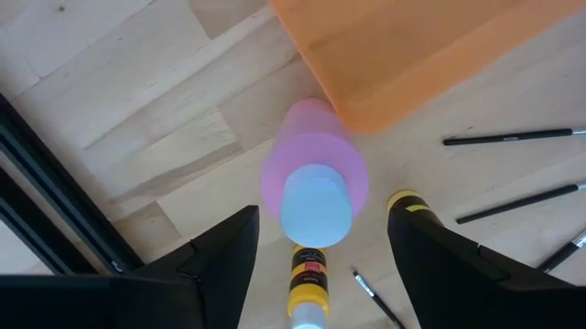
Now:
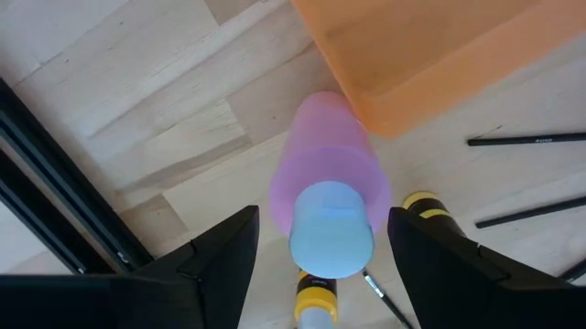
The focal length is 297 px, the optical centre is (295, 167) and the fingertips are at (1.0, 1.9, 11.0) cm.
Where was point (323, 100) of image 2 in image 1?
[309, 106]
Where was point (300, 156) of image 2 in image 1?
[288, 145]
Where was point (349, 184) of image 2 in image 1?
[332, 167]
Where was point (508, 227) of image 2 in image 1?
[486, 221]
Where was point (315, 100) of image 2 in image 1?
[301, 106]
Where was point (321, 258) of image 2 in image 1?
[309, 229]
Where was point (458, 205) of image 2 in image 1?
[438, 201]
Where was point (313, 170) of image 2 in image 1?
[300, 156]
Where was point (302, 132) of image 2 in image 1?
[289, 128]
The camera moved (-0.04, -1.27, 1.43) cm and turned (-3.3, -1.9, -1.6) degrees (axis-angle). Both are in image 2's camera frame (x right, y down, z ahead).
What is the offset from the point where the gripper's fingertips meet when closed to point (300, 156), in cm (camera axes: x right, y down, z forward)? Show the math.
In image 1: (288, 145)
Lens distortion: small
Without the rotation = (288, 145) rotated by (3.3, 1.9, 1.6) degrees = (299, 128)
Shift in y = 128 - 156 = -28 px
Pixels from centre = 128 - 167 = -39 px
Depth = (focal length * move down - pixels from centre * move ahead) / shift = (297 * (-1.27) - (-39) * 1.43) / (-28) = (-377.19 - (-55.77)) / (-28) = -321.42 / (-28) = 11.5 cm
Right of the camera = (x - centre x) * depth / focal length = (300 - 295) * 11.5 / 297 = 0.2 cm
Down from the camera = (y - centre y) * depth / focal length = (156 - 167) * 11.5 / 297 = -0.4 cm
From the fingertips = (right, down, depth) - fingertips = (0.2, -0.4, 11.5) - (1.0, 1.9, 11.0) = (-0.8, -2.3, 0.5) cm
Would the fingertips close on that exact spot? no
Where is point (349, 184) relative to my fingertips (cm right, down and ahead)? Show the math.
In image 1: (332, 167)
Lens distortion: small
Without the rotation = (332, 167) rotated by (3.3, 1.9, 1.6) degrees = (342, 151)
Shift in y = 151 - 184 = -33 px
Pixels from centre = 151 - 167 = -16 px
Depth = (focal length * move down - pixels from centre * move ahead) / shift = (297 * (-1.27) - (-16) * 1.43) / (-33) = (-377.19 - (-22.88)) / (-33) = -354.31 / (-33) = 10.7 cm
Right of the camera = (x - centre x) * depth / focal length = (349 - 295) * 10.7 / 297 = 1.9 cm
Down from the camera = (y - centre y) * depth / focal length = (184 - 167) * 10.7 / 297 = 0.6 cm
From the fingertips = (right, down, depth) - fingertips = (1.9, 0.6, 10.7) - (1.0, 1.9, 11.0) = (0.9, -1.3, -0.3) cm
Would the fingertips close on that exact spot? maybe
